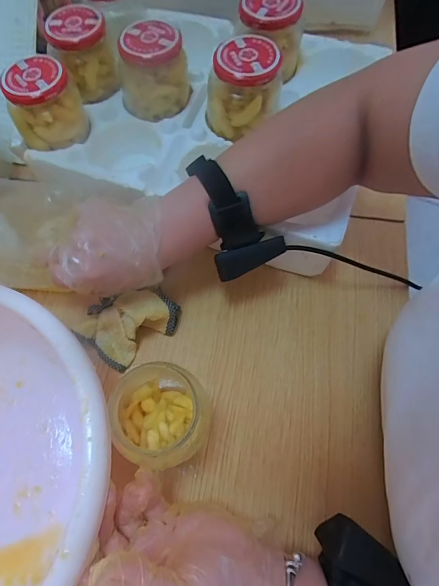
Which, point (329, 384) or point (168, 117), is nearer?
point (329, 384)

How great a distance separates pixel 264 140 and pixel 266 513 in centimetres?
34.4

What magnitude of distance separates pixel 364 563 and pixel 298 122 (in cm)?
36.0

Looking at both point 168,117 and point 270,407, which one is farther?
point 168,117

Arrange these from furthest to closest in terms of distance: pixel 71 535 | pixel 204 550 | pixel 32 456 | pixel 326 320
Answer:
pixel 326 320 → pixel 32 456 → pixel 204 550 → pixel 71 535

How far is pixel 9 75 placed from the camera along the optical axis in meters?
0.377

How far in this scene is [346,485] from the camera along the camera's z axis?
34.0 centimetres

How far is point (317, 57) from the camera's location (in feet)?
1.651

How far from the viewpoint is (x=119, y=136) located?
1.445 ft

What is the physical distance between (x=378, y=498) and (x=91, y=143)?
1.617ft

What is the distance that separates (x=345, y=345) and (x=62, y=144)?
40.7cm

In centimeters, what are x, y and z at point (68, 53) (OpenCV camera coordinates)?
(-18.4, -28.1, 42.8)

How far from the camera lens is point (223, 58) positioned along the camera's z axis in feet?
1.295

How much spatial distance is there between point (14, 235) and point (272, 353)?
1.131ft

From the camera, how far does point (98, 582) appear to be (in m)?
0.179

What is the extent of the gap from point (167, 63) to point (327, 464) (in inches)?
18.13

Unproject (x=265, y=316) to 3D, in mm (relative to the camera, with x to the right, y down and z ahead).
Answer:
(51, 31, 414)

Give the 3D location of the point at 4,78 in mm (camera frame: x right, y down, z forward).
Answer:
(-236, -230, 380)

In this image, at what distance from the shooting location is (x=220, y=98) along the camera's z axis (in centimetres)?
41.9

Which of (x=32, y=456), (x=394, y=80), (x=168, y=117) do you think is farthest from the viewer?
(x=168, y=117)

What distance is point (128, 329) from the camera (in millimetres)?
367

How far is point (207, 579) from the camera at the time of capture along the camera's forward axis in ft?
0.680

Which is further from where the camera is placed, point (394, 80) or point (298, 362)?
point (298, 362)
